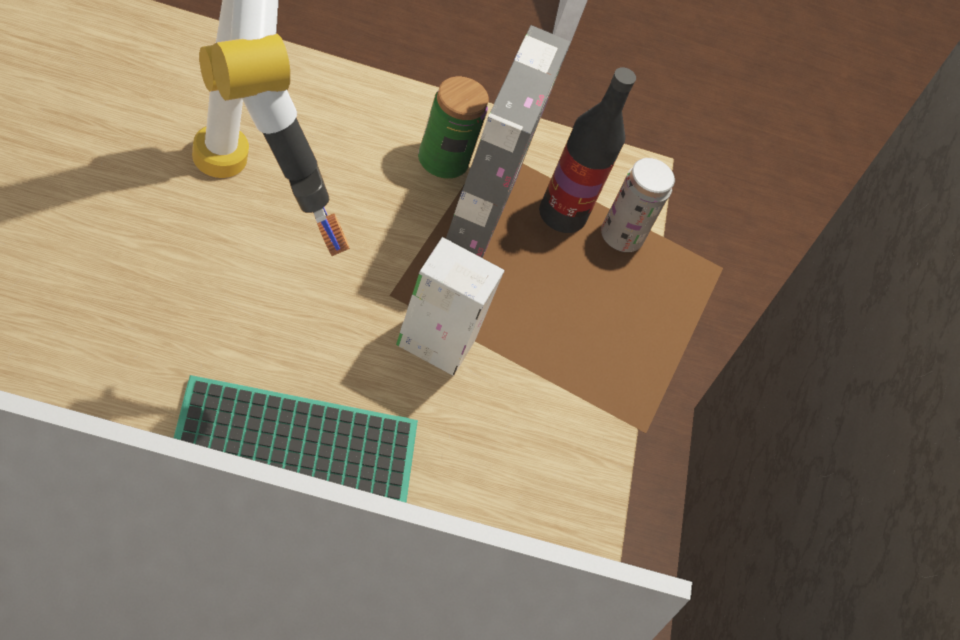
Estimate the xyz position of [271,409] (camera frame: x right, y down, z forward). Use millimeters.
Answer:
(-267, 115, 1710)

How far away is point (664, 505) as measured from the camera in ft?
8.459

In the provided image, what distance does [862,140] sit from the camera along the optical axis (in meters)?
3.285

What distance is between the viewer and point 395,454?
1.716 m

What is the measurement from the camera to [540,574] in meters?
1.435

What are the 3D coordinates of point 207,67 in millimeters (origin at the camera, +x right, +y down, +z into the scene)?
(-360, -333, 1761)

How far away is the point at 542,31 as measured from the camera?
1.809m

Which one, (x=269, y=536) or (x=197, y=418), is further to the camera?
(x=197, y=418)

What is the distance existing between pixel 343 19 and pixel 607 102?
4.722 feet

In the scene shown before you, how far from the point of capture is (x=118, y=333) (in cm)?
174.0

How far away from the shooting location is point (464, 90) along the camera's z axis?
1.919 meters

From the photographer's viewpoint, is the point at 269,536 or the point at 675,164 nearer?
the point at 269,536

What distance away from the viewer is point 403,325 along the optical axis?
5.865 feet

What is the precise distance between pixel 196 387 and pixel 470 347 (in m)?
0.378

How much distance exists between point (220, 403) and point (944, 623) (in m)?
0.900

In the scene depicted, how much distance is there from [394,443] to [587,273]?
43.2 cm

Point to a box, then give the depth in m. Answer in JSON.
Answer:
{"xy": [448, 306], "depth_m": 1.714}

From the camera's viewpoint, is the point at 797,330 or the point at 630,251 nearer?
the point at 630,251
